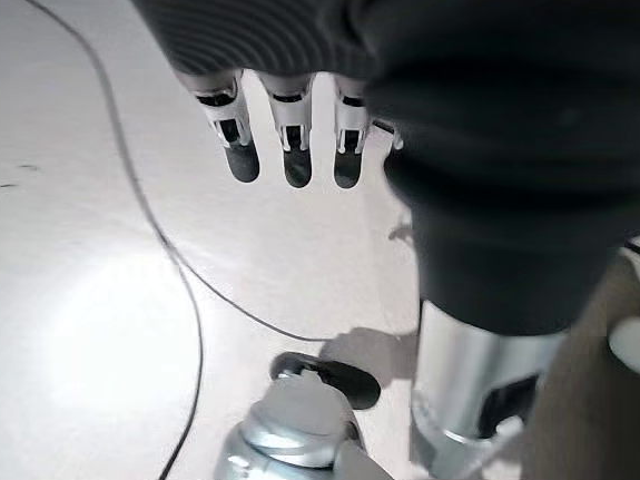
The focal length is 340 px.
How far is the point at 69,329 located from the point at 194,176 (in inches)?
13.59

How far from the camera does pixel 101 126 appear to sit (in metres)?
0.666

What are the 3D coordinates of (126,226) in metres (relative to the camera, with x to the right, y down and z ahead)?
(-0.352, -0.022, 0.628)

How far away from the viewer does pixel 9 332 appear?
577 mm

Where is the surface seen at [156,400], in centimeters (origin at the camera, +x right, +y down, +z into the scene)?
(-28.0, 27.5, 56.1)

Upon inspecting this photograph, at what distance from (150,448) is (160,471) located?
0.042 m

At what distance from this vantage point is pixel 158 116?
2.221 ft

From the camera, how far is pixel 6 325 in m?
0.580

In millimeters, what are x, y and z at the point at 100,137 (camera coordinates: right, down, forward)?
(-408, -187, 662)

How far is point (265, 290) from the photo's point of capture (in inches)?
24.41

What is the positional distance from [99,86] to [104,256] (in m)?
0.326

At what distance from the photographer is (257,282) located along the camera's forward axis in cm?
62.2

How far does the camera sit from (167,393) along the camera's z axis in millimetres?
565

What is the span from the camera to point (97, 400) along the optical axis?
557 millimetres

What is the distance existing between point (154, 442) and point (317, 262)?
418mm

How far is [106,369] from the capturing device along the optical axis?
569 millimetres

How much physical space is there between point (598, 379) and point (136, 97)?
1025 mm

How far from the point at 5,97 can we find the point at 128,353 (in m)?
0.536
